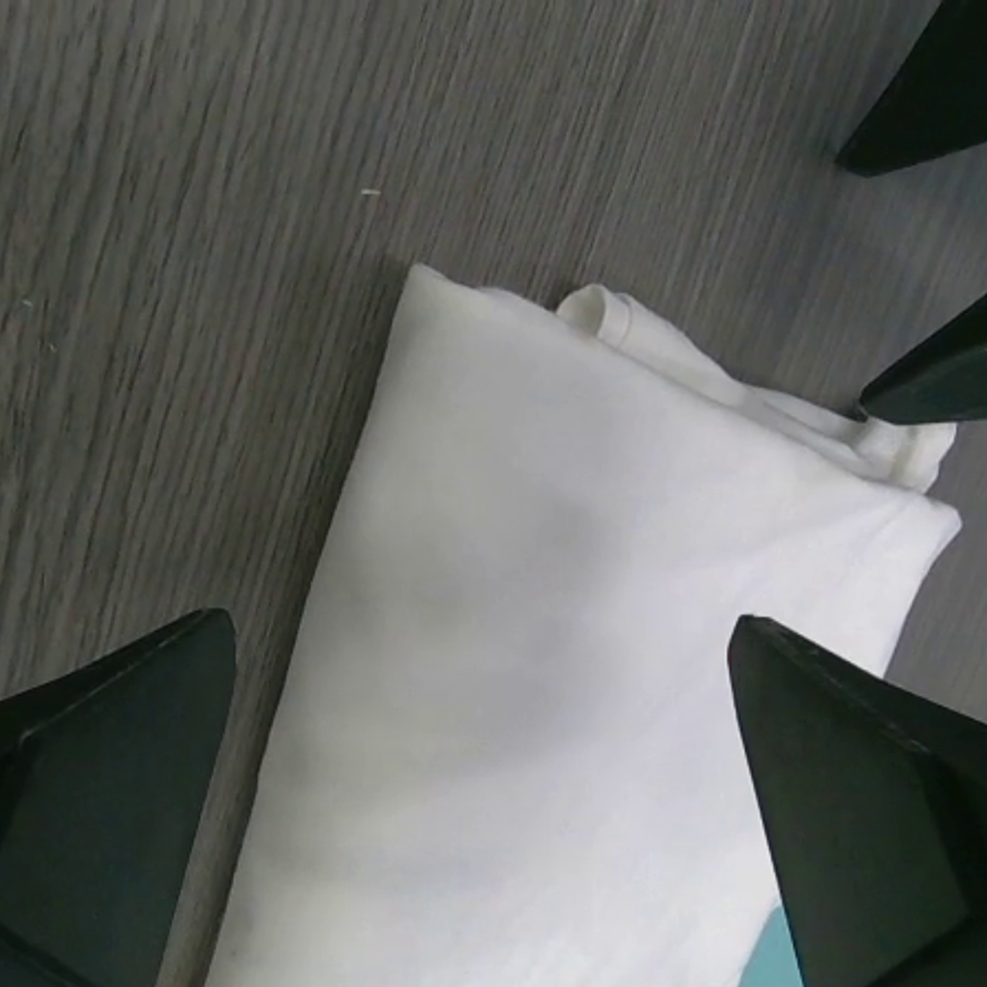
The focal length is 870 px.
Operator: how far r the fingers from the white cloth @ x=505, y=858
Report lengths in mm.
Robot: 81 millimetres.
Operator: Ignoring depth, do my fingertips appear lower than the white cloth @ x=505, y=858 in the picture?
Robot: No.
